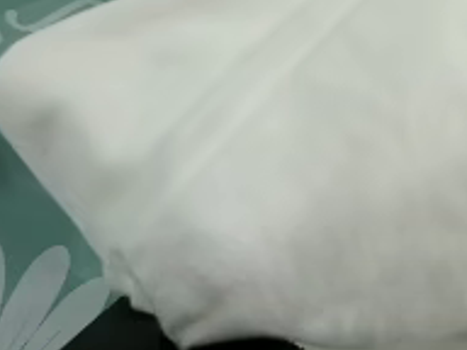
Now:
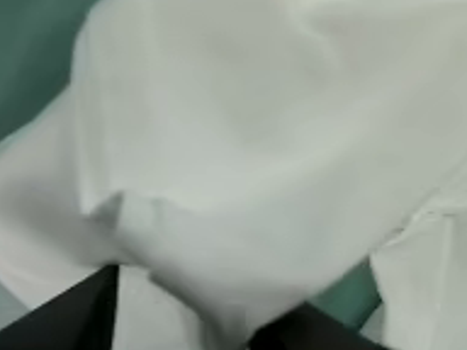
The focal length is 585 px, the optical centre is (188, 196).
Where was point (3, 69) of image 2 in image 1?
out of view
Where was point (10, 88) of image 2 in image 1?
out of view
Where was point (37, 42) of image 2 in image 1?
out of view
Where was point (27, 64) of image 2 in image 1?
out of view
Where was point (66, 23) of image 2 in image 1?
out of view
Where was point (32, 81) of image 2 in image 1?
out of view
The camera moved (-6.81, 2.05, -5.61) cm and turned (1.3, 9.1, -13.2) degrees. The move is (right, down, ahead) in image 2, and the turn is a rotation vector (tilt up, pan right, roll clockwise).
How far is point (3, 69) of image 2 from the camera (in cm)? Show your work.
In image 1: out of view, so can't triangulate
Depth ≈ 18.2 cm
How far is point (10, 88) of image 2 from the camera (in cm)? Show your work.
In image 1: out of view, so can't triangulate
Depth ≈ 18.5 cm
